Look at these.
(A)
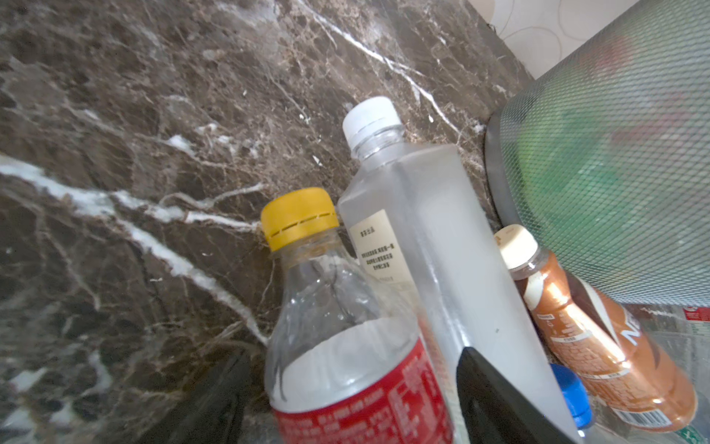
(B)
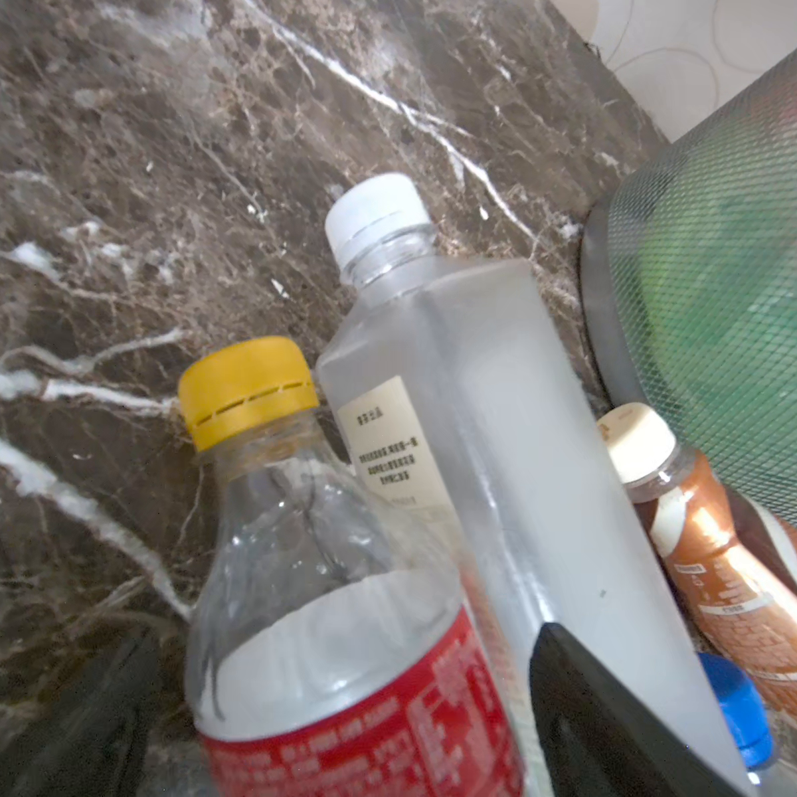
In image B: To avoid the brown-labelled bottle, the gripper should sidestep left.
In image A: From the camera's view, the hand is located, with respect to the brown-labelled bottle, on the left.
